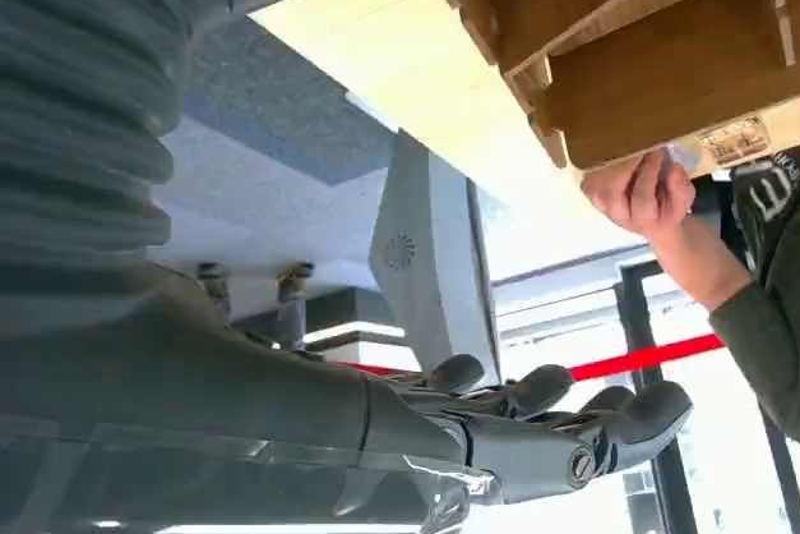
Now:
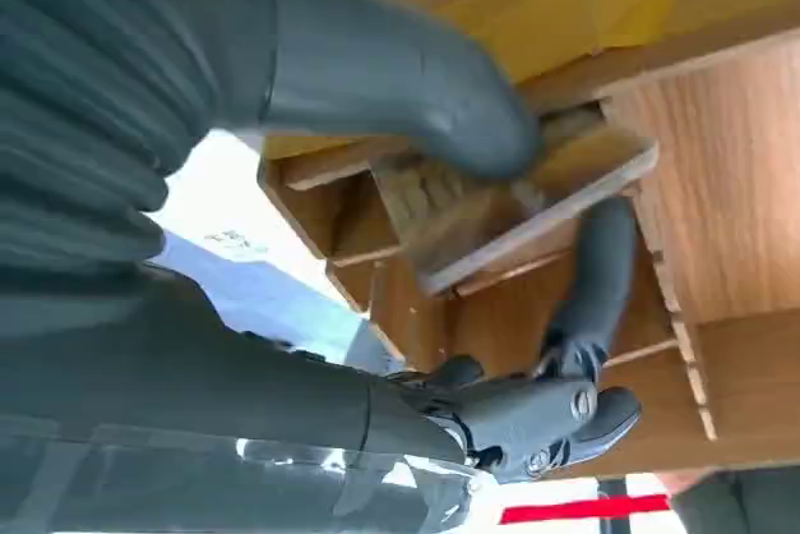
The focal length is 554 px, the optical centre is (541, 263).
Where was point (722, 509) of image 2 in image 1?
[762, 313]
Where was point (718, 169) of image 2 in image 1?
out of view
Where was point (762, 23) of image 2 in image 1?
out of view
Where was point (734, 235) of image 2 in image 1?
out of view
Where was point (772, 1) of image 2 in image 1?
out of view
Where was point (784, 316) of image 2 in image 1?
out of view
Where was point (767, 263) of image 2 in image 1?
out of view
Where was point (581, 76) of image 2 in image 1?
out of view
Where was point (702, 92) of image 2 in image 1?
out of view
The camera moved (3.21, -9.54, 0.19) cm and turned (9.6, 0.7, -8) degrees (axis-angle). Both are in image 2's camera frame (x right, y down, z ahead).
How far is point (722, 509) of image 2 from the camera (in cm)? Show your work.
Match in image 1: (762, 313)
Lens distortion: small
Without the rotation = (762, 313) rotated by (-9.6, -0.7, 8) degrees = (746, 439)
Parallax in y = 439 − 509 = -70 px
Pixels from centre = 439 − 263 = 176 px
Depth = (focal length × move down − pixels from centre × move ahead) / parallax = (554 × (-9.54) − 176 × 0.19) / (-70) = (-5285.16 − 33.44) / (-70) = -5318.6 / (-70) = 76.0 cm
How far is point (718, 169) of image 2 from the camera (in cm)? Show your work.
Match in image 1: out of view, so can't triangulate
Depth ≈ 19.2 cm
